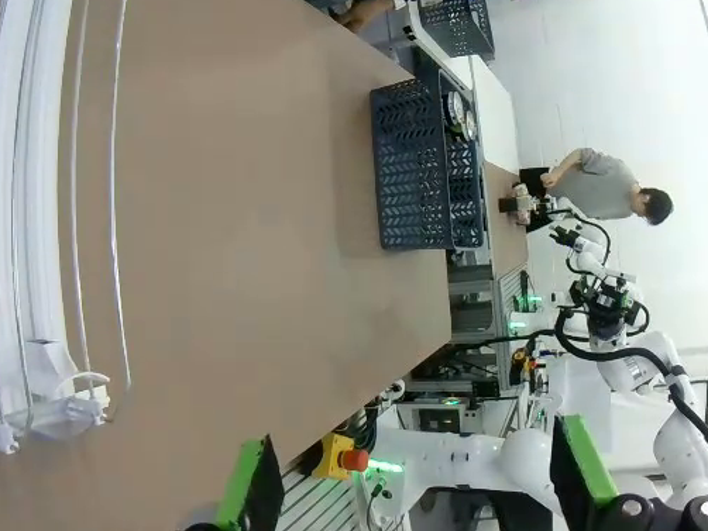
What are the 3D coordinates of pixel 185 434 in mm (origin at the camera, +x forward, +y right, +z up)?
(432, -155, -151)

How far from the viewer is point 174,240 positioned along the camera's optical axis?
1.455ft

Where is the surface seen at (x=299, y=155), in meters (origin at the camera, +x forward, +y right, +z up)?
(0.640, -0.070, 0.140)

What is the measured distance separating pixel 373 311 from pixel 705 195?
3.718m

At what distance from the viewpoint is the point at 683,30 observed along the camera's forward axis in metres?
3.297

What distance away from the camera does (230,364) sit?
0.497 meters

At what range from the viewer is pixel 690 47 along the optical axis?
328.0 centimetres

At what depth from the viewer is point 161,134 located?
0.432 m

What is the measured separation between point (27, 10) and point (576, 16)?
14.677 ft

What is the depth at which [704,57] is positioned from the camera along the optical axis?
322.8cm

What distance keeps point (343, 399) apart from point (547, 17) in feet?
13.975

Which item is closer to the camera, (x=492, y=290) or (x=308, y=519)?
(x=308, y=519)

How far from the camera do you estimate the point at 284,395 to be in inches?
22.50

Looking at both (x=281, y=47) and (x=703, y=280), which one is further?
(x=703, y=280)

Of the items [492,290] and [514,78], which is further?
[514,78]

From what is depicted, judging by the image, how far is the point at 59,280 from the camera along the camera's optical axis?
32.7 centimetres

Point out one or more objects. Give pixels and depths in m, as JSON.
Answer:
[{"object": "basket", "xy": [408, 166], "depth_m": 0.813}, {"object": "dispenser", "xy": [27, 216], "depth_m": 0.305}]

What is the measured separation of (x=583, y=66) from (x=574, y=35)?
0.299m
